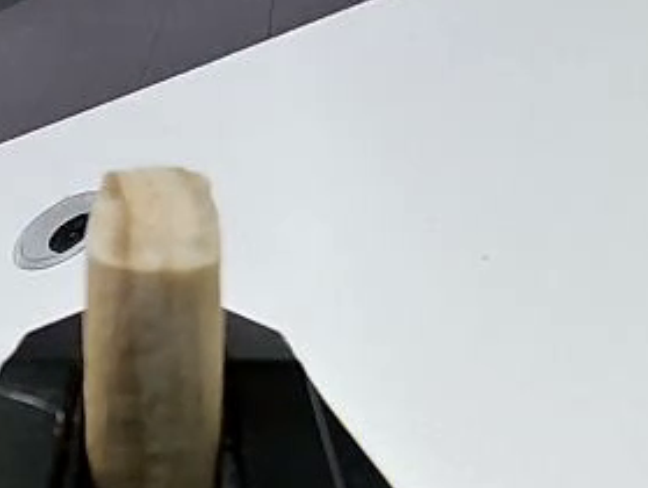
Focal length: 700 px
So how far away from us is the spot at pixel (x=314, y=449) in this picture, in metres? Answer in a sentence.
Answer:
The spot at pixel (x=314, y=449) sits 0.07 metres from the camera.
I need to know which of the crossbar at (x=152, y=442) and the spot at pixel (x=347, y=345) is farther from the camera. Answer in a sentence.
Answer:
Of the crossbar at (x=152, y=442) and the spot at pixel (x=347, y=345), the more remote from the camera is the spot at pixel (x=347, y=345).
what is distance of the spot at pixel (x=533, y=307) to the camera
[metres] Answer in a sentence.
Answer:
From the viewpoint of this photo, the spot at pixel (x=533, y=307) is 0.22 metres away.
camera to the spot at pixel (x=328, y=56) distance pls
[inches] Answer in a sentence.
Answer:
Relative to the camera, the spot at pixel (x=328, y=56) sits at a depth of 15 inches.
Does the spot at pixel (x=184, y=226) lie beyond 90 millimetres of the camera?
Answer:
No
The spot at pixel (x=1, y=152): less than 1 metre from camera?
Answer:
Yes
